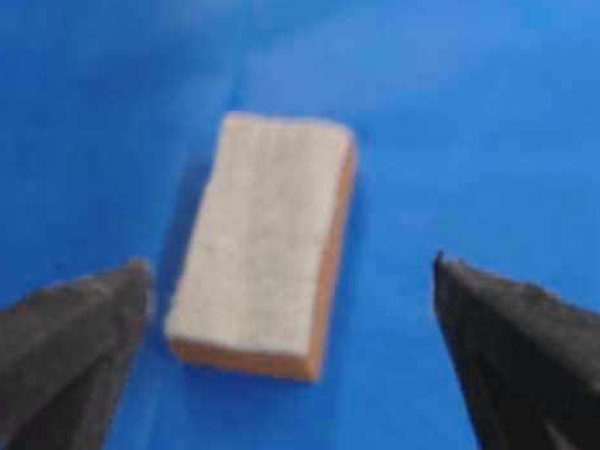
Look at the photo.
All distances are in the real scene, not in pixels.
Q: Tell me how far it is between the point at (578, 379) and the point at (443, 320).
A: around 6.1 cm
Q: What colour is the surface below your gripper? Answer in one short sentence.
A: The surface is blue.
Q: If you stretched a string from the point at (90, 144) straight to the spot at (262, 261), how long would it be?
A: around 13.0 cm
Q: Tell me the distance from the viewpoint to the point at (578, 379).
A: around 9.9 cm
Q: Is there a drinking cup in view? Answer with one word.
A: No
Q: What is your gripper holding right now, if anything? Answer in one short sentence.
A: My gripper isn't holding anything.
